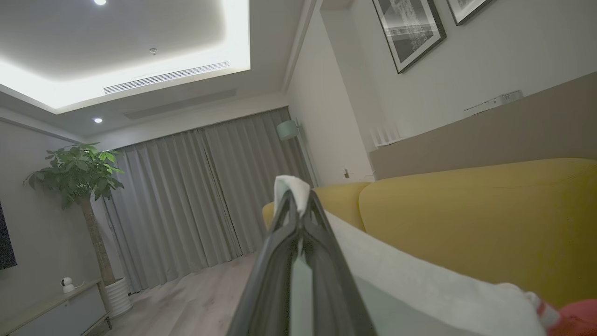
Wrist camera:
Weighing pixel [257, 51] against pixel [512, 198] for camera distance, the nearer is pixel [512, 198].
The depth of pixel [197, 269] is 11 ft.
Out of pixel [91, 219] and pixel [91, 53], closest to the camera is pixel [91, 53].
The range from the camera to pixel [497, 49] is 3 ft.
